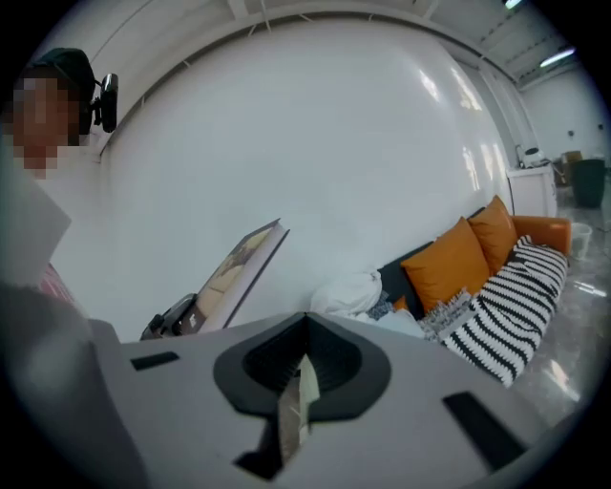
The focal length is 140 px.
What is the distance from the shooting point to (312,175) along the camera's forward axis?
2.123ft

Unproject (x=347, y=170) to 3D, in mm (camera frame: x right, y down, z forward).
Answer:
(198, -343, 639)

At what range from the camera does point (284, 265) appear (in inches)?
27.73

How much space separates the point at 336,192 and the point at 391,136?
0.46 m

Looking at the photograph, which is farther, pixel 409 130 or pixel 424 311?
pixel 409 130

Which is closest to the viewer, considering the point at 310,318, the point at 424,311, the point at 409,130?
the point at 310,318

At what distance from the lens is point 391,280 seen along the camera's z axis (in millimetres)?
618

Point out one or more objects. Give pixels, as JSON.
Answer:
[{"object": "tilted book", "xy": [238, 273]}]

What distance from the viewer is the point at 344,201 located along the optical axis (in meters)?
0.66

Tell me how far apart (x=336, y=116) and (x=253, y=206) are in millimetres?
638

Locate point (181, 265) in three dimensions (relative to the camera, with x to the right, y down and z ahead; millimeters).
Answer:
(-766, 148, 716)

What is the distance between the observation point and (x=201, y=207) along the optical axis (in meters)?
0.67

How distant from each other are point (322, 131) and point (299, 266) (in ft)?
2.26

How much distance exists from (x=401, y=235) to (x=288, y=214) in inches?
23.07

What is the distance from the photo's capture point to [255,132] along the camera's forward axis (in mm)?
618

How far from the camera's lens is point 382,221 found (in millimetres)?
667

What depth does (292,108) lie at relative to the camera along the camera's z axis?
0.60 m
